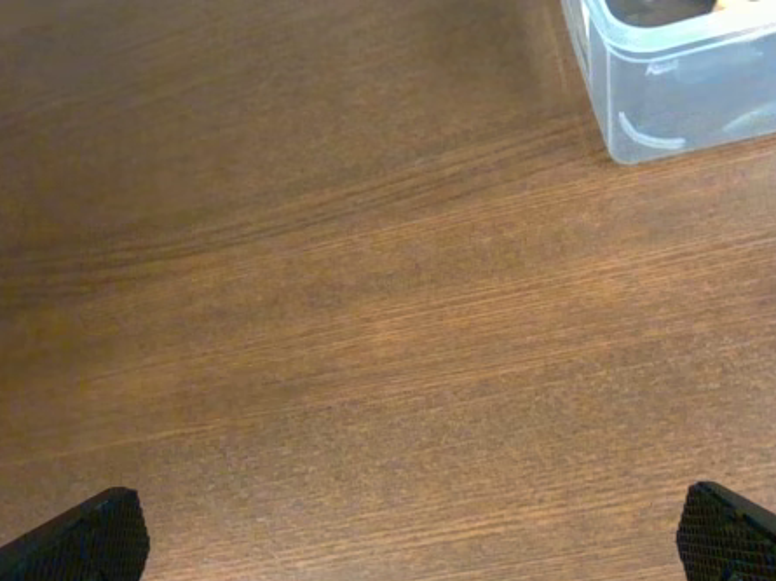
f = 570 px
(1) How much approach distance remains between the fingertips and the container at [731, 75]? Give it in cm. Return JSON.
Solution: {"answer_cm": 17.7}
(2) What lateral correction lines the TCP up with the container? Give it in cm. Return JSON. Count right as positive.
Solution: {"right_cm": 12.8}
